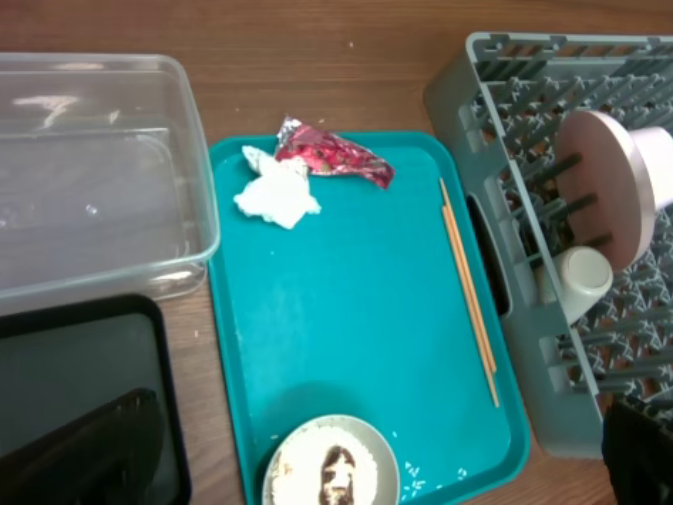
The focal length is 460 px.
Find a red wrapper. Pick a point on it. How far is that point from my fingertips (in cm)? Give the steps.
Where the fingertips would meet: at (380, 413), depth ~ 9.5 cm
Red wrapper: at (335, 154), depth ~ 51.2 cm
Forward = object depth - fingertip depth = 51.2 - 9.5 = 41.7 cm
Right of the fingertips ~ -5.5 cm
Down from the fingertips ~ -14.0 cm
Total distance = sqrt(forward**2 + right**2 + down**2) = sqrt(41.7**2 + (-5.5)**2 + (-14.0)**2) = 44.3 cm
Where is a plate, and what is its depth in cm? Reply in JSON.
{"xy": [609, 185], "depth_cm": 52.3}
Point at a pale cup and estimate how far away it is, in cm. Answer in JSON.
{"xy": [584, 278], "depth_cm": 47.6}
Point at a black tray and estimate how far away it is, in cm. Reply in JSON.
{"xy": [44, 391], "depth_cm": 37.7}
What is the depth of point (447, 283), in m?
0.54
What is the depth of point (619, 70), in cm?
71.2
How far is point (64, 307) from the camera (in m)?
0.38
